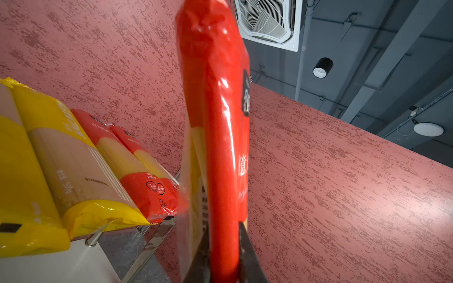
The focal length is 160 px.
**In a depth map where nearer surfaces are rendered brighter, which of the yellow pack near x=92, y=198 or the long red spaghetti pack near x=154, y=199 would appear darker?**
The long red spaghetti pack

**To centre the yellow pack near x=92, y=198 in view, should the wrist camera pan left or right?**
Left

